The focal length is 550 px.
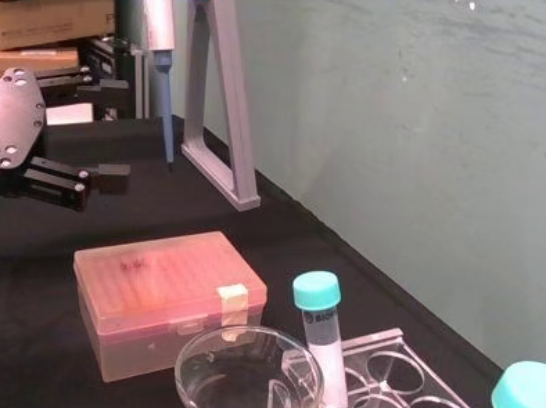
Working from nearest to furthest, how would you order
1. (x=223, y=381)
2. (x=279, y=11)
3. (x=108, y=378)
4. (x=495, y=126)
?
(x=223, y=381) < (x=108, y=378) < (x=495, y=126) < (x=279, y=11)

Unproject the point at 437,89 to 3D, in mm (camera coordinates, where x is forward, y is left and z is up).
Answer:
(771, -218, 152)

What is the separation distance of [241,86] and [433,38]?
0.340 metres

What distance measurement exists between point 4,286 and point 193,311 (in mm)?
171

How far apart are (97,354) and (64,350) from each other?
0.039 meters

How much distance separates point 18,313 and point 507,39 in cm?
60.6

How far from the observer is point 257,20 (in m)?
1.132

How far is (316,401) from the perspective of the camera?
0.151m

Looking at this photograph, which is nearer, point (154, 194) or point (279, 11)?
point (154, 194)

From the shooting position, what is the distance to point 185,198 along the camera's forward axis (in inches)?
22.94

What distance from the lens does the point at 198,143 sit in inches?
26.75

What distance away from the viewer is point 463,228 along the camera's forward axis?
763 mm

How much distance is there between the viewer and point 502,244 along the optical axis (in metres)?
0.716

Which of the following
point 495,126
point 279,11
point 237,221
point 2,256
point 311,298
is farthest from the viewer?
point 279,11

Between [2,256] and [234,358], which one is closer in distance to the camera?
[234,358]

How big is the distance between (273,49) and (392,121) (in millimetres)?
354

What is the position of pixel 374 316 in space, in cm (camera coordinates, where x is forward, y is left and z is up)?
(44.6, -8.1, -9.1)

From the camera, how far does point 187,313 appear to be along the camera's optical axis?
0.348 m

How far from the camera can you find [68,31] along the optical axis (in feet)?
5.405

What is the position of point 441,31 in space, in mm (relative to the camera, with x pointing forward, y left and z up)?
(753, -216, 224)

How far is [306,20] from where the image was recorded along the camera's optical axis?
99.3 cm

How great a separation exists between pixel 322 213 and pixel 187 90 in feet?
1.532

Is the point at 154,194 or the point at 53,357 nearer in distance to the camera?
the point at 53,357
